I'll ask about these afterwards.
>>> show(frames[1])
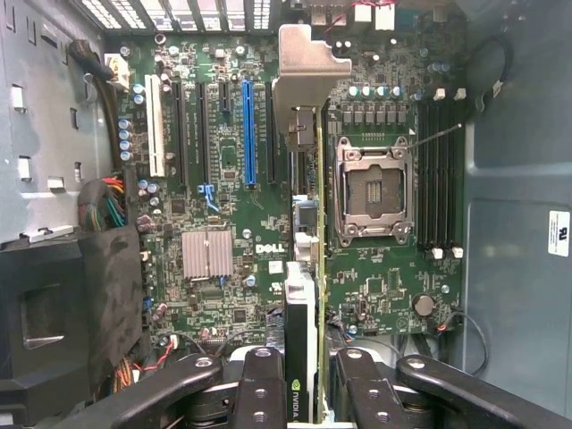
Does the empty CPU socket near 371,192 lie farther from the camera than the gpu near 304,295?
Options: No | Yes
Yes

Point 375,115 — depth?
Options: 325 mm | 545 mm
325 mm

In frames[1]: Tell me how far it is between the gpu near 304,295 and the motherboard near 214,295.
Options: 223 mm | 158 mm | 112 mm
223 mm

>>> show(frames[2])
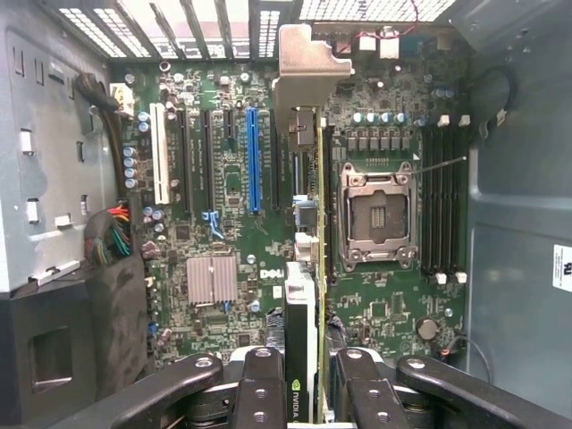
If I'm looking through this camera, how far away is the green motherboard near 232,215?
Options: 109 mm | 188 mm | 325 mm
325 mm

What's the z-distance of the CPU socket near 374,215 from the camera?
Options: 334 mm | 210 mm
334 mm

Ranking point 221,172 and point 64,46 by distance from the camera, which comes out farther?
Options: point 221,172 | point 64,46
point 221,172

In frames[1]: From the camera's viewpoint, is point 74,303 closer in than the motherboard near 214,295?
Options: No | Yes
Yes

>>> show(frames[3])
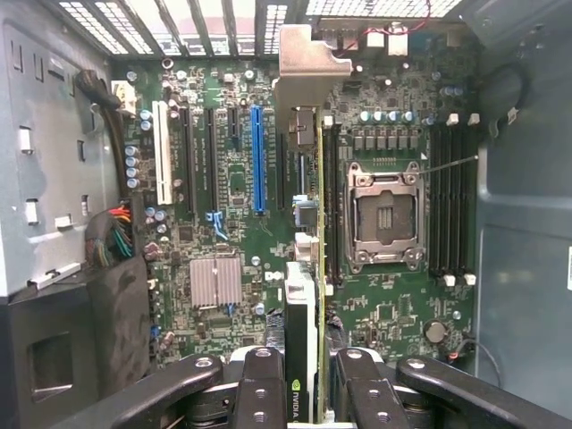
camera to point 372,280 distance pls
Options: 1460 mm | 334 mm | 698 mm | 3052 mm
334 mm

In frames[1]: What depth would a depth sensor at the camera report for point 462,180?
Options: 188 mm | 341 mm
341 mm

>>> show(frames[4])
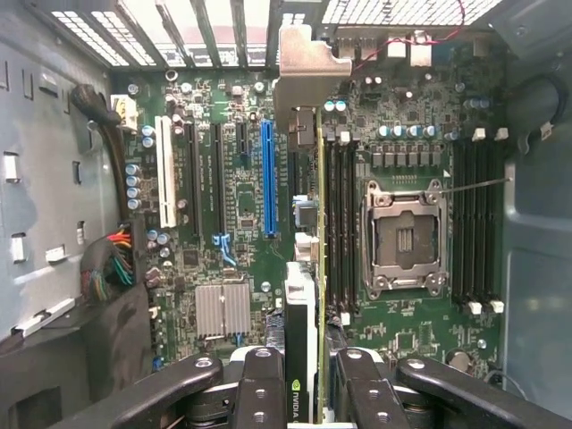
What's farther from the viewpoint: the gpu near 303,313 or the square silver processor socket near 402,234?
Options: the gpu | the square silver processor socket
the square silver processor socket

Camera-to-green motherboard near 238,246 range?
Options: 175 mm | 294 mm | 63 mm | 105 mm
294 mm

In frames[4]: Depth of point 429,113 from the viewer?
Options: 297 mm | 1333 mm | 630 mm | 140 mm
297 mm

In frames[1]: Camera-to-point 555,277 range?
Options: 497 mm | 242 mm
242 mm

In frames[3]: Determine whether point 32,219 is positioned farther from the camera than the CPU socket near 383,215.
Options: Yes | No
No

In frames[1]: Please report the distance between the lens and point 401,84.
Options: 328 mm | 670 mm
328 mm

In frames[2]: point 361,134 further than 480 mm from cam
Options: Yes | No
No

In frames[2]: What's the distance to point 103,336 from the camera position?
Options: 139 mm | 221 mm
221 mm

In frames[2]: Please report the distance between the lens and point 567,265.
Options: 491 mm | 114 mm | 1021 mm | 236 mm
236 mm

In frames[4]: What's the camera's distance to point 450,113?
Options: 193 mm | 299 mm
299 mm

